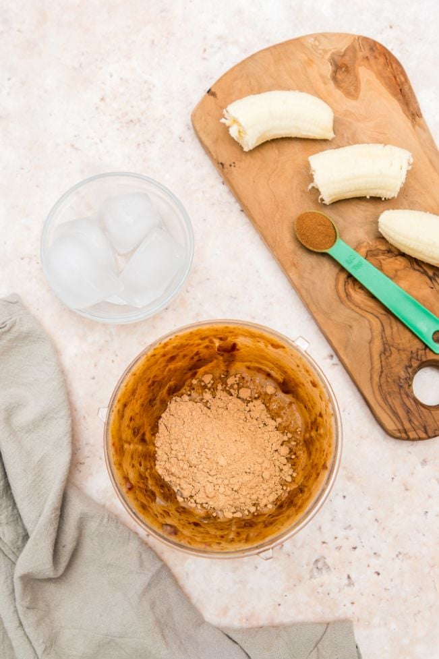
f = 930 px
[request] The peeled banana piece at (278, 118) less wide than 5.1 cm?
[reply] yes
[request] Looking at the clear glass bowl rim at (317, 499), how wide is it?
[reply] 14.0 cm
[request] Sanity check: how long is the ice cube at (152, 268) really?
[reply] 5.0 cm
